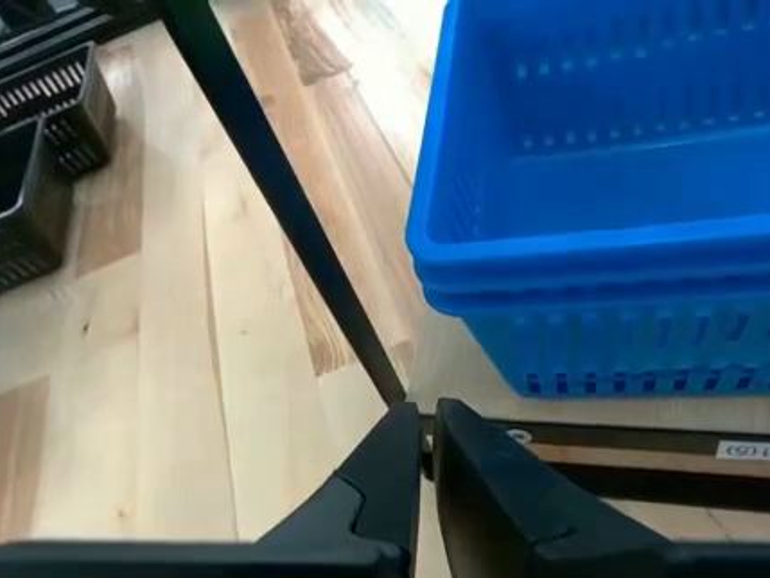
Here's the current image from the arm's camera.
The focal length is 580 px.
horizontal and vertical end effector correction for the blue basket at (675, 140) ... 0.105 meters to the right and 0.045 meters up.
distance from camera to the blue basket at (675, 140) ... 0.211 meters.
